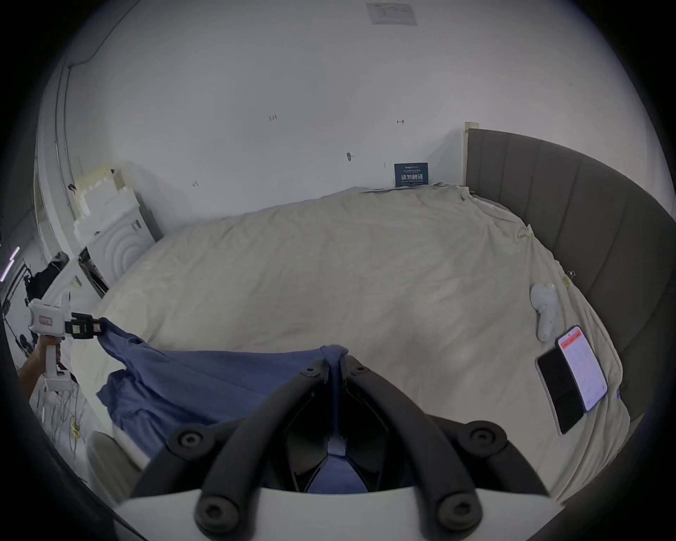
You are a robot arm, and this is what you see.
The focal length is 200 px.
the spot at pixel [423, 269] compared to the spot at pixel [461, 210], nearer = the spot at pixel [423, 269]
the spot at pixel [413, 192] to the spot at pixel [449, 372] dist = 77.5 cm
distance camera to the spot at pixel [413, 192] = 80.8 cm
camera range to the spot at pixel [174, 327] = 39.8 cm
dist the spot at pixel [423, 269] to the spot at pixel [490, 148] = 61.5 cm
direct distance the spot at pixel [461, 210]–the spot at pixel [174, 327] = 93.8 cm
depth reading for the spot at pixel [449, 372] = 24.0 cm
